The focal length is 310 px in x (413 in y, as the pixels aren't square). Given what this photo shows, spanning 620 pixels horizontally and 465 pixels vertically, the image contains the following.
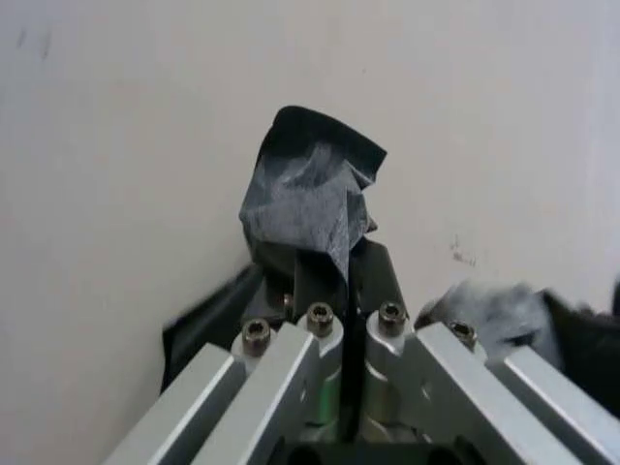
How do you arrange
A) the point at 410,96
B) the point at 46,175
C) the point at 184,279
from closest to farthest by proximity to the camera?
the point at 46,175 < the point at 184,279 < the point at 410,96

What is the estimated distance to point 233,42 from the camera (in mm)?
478

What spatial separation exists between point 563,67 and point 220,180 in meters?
0.999

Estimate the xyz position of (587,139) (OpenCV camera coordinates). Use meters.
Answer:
(1.175, -0.300, 1.300)

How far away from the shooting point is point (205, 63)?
45.6 centimetres

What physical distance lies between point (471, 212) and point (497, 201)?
146 millimetres

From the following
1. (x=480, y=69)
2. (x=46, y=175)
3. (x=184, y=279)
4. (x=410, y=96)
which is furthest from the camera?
(x=480, y=69)

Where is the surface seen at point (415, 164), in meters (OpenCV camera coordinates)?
(0.249, -0.123, 0.718)

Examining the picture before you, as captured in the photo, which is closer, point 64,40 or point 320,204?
point 320,204

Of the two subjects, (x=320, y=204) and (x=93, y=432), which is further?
(x=93, y=432)

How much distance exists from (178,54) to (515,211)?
102.4 cm

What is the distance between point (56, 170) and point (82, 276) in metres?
0.098

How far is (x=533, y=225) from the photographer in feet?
3.503

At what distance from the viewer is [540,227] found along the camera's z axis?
1.097 m

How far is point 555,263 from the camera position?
1.181m

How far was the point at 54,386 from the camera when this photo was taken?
1.218ft

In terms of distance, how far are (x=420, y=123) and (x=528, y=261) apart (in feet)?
2.127

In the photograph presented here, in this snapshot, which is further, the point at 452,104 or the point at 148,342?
the point at 452,104

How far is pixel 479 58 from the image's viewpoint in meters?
0.856

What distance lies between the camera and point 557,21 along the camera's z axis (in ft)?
2.747

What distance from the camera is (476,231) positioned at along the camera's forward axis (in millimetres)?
871

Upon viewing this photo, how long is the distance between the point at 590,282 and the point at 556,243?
16.29 inches

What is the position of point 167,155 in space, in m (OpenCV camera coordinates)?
(-0.192, -0.083, 0.432)
